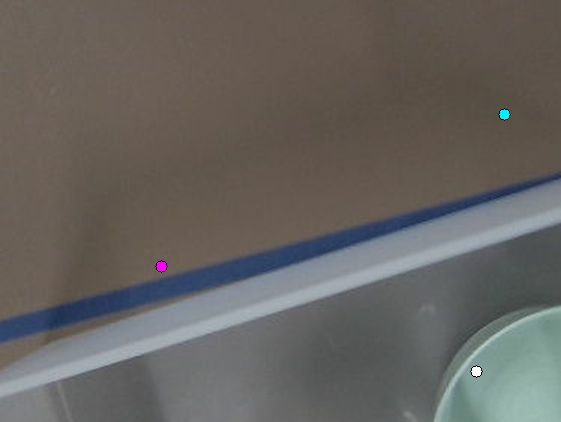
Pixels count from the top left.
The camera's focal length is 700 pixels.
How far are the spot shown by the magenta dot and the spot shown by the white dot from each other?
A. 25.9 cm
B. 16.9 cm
B. 16.9 cm
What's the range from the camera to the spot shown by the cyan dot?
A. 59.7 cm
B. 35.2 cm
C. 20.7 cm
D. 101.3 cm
B. 35.2 cm
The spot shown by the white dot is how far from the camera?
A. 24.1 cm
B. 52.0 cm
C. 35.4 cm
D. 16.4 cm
C. 35.4 cm
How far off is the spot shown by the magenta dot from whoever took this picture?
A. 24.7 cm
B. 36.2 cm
B. 36.2 cm
